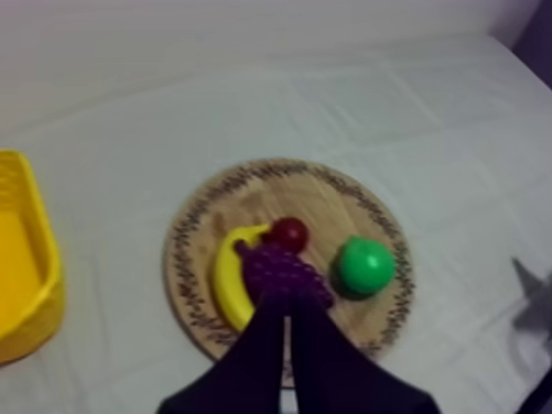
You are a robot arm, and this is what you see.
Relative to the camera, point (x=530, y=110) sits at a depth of 939 mm.
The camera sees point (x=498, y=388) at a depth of 494 mm.
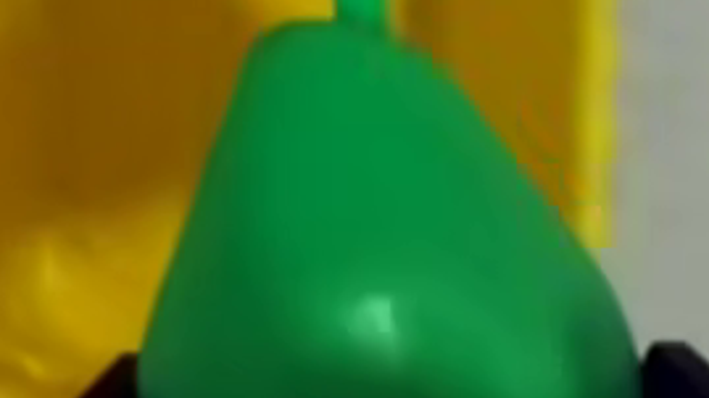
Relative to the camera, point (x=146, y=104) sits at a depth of 328 mm.
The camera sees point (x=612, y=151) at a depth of 333 mm.
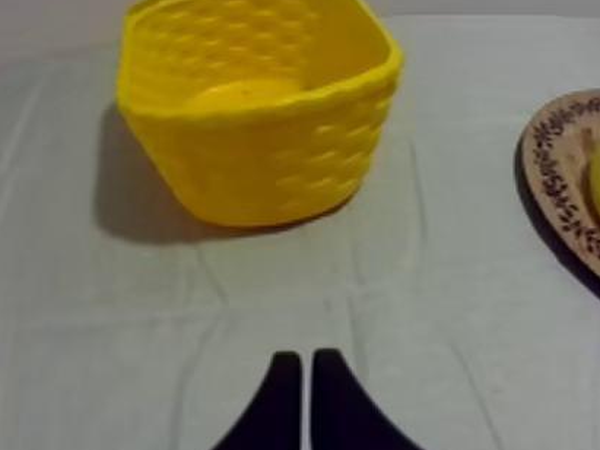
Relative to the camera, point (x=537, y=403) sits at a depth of 295 mm.
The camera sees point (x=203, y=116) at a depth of 313 mm.
